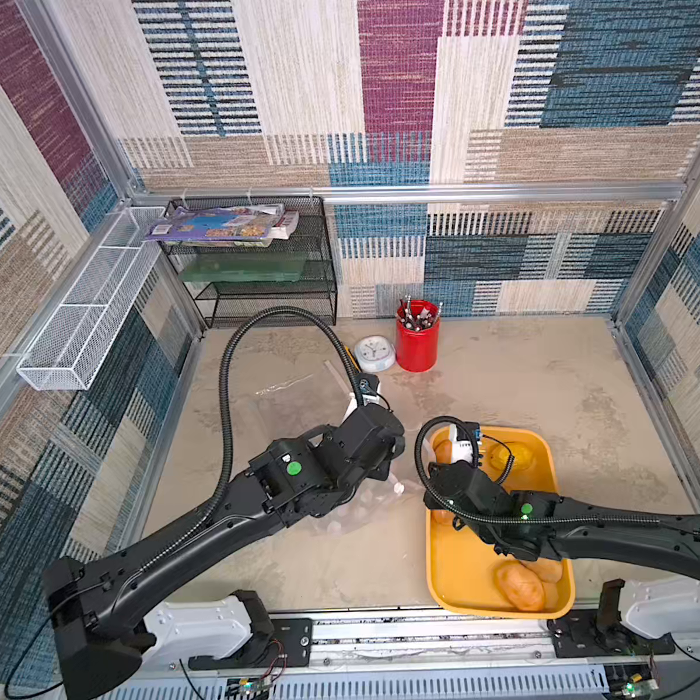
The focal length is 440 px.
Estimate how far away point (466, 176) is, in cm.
95.6
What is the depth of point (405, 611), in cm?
81.4
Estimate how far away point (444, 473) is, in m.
0.63
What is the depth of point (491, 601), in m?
0.80
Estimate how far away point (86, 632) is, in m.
0.38
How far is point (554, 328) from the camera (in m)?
1.22
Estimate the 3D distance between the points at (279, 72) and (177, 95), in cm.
19.7
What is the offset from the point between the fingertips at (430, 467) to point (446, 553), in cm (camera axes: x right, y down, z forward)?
3.2, 16.9, 2.3
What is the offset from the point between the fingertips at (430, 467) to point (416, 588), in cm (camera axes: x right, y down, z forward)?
-2.7, 21.6, -1.1
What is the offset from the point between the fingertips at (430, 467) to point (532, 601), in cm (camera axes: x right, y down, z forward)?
16.7, 21.2, -6.5
